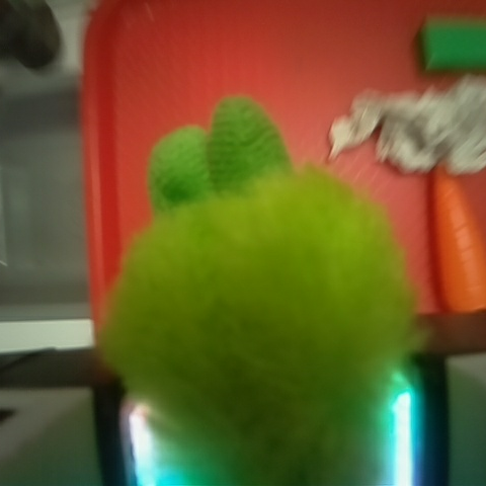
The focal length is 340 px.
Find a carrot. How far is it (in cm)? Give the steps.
Position in the image: (468, 289)
Endpoints: (434, 242), (480, 233)
Apparent size = sqrt((480 - 434)^2 + (242 - 233)^2) = 47 px
True size ≈ 2.7 cm
Distance from the camera = focal length * true size / apparent size = 340 * 2.7 / 47 = 19.5 cm
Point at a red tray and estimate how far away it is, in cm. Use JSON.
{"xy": [164, 58], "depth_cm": 21.2}
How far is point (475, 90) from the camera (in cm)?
17.8
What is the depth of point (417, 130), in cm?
19.1
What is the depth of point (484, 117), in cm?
17.7
